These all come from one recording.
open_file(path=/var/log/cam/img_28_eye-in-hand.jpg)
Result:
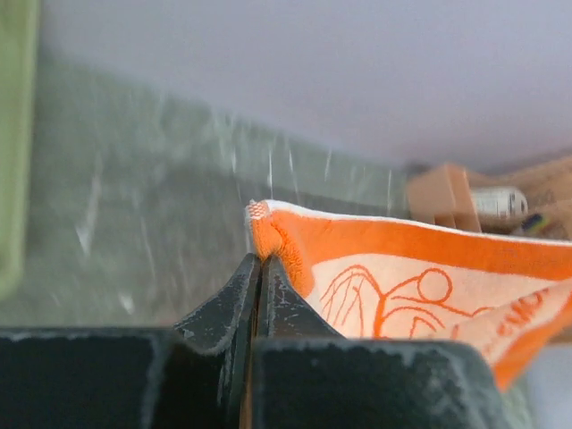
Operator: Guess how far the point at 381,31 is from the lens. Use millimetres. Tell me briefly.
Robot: It's roughly 443 mm from the lens.
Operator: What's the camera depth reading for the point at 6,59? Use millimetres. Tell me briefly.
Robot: Roughly 372 mm from the viewpoint.
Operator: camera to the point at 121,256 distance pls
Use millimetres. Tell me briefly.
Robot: It's roughly 389 mm from the lens.
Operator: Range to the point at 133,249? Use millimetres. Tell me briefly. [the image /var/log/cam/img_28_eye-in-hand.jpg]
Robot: 398 mm.
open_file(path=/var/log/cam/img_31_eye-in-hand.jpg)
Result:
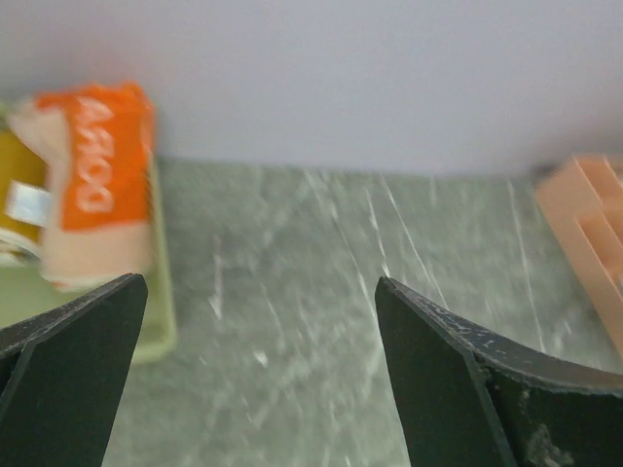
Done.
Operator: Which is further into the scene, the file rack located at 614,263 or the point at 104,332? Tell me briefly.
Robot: The file rack located at 614,263 lies farther out.
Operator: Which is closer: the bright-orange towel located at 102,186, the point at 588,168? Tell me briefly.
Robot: The bright-orange towel located at 102,186, I think.
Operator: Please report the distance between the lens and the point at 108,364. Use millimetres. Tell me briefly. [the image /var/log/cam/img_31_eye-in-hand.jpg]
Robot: Roughly 115 mm.
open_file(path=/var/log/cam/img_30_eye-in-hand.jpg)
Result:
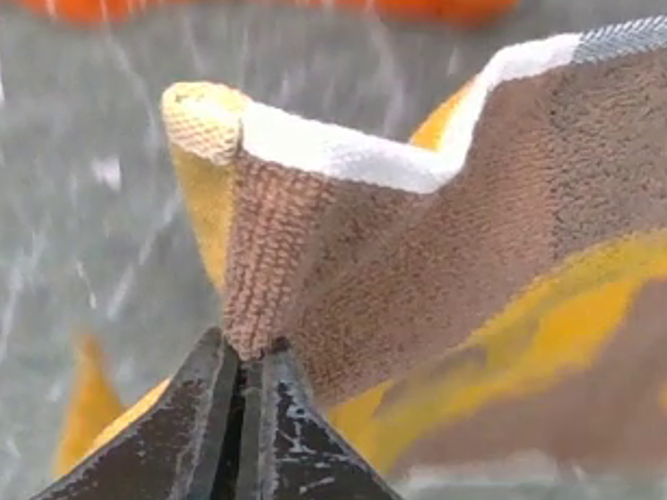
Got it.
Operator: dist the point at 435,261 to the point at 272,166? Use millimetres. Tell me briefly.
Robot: I'd say 42 mm.
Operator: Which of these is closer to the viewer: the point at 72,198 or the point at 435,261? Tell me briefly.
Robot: The point at 435,261 is closer to the camera.
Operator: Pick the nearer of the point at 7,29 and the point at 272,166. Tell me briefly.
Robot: The point at 272,166 is closer to the camera.
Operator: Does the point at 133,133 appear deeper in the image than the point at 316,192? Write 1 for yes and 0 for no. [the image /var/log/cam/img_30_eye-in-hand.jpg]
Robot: 1
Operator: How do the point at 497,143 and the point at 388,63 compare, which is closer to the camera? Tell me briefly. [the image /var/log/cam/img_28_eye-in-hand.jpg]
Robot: The point at 388,63 is closer to the camera.
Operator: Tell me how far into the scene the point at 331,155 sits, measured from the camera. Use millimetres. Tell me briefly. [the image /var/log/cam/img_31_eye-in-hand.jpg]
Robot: The point at 331,155 sits about 605 mm away.
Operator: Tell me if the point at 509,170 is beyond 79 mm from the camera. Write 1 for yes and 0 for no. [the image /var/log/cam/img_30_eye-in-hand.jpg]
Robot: 1
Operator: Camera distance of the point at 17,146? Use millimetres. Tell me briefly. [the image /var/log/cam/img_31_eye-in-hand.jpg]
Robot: 410 mm, roughly.
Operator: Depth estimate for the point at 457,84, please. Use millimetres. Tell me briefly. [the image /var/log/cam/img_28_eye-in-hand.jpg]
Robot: Close to 534 mm.
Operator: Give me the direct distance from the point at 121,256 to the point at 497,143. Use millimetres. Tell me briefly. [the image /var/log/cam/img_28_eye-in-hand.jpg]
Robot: Just about 644 mm.
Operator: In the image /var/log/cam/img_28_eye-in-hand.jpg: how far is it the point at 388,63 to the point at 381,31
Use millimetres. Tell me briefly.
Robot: approx 53 mm
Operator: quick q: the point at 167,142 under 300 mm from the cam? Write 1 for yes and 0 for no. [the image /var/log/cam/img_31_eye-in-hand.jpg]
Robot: 0
